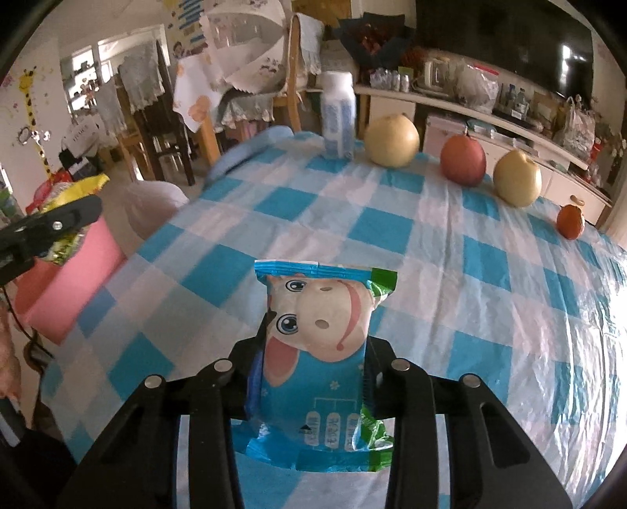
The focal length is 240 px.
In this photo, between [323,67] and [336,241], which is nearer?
[336,241]

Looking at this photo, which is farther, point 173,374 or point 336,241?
point 336,241

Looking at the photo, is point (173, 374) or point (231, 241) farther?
point (231, 241)

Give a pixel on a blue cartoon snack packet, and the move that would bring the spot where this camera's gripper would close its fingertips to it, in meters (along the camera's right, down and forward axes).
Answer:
[317,352], offset (0.000, -0.001, -0.042)

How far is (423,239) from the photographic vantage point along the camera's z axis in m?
0.213

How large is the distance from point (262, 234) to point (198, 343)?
119 millimetres

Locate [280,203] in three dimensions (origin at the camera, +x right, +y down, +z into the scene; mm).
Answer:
(-39, -63, 264)

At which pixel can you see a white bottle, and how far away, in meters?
[337, 117], 0.291 meters

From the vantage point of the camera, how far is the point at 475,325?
0.148 meters

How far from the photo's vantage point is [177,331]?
159 mm

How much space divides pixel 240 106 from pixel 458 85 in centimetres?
120.1

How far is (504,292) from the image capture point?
163mm

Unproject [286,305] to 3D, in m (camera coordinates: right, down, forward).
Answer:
(-0.012, 0.020, 0.101)

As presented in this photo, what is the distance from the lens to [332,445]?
0.220ft

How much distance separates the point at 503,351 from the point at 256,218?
0.849ft

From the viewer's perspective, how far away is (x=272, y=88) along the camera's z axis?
3.556 feet

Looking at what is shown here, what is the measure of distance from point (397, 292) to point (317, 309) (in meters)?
0.098

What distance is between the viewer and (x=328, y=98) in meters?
0.273

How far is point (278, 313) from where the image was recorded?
99mm
